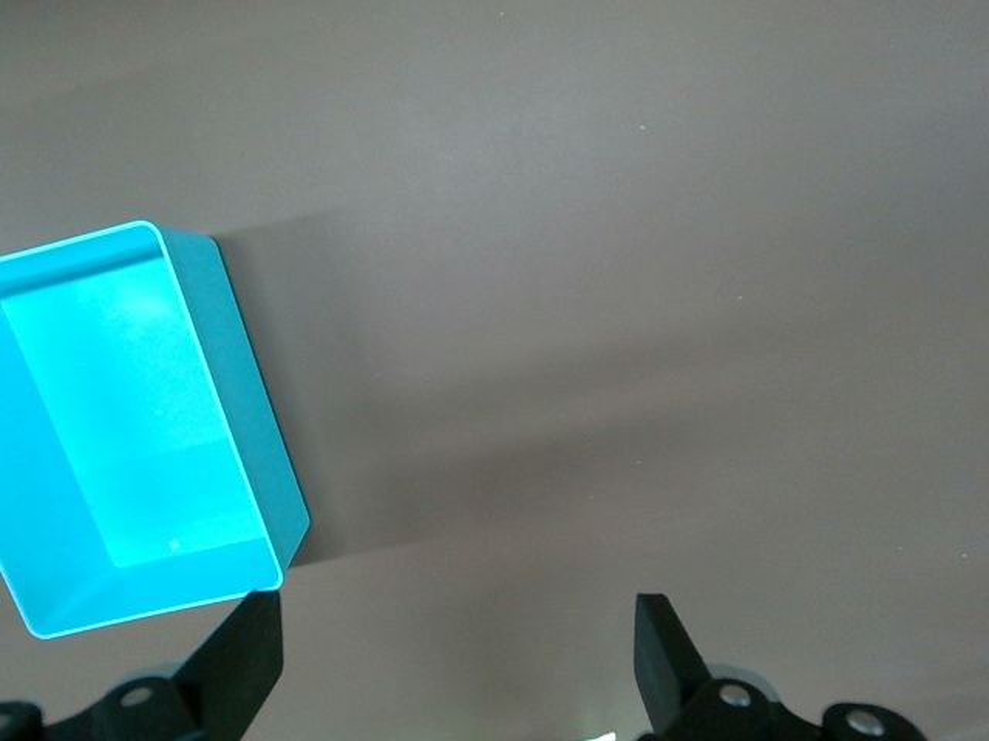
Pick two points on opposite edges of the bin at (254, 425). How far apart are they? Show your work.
Actual size ≈ 33.0 cm
Edges: (85, 235), (170, 612)
Size in pixels = √((170 - 85)² + (612 - 235)²) = 386 px
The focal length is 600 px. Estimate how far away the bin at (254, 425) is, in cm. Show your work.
Depth = focal length · actual size / size in pixels = 600 · 33.0 / 386 = 51.3 cm
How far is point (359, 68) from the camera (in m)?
0.510
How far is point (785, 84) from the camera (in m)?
0.503
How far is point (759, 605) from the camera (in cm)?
61.5
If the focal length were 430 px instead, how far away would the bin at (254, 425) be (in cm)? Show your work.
Depth = focal length · actual size / size in pixels = 430 · 33.0 / 386 = 36.8 cm
